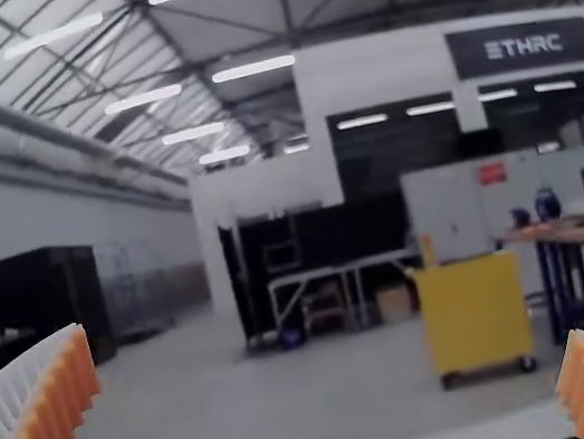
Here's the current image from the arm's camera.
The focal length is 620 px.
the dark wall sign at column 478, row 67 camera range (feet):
20.0
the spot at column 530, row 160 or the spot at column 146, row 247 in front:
spot at column 530, row 160
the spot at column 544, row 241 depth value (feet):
13.2
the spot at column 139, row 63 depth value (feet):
22.5
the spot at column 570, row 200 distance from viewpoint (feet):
17.0
